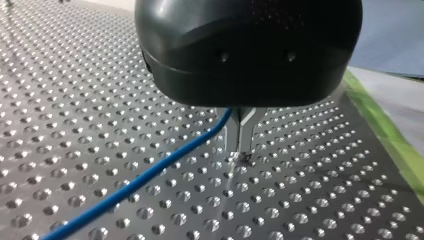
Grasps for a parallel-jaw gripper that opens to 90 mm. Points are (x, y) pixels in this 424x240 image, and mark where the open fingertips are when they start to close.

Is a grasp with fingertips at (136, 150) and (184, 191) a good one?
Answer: Yes

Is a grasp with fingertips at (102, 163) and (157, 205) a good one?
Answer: No

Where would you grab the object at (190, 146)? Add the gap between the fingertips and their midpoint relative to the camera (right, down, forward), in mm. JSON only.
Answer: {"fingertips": [[159, 146], [242, 154]], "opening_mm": 65, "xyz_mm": [-10, 16, 233]}

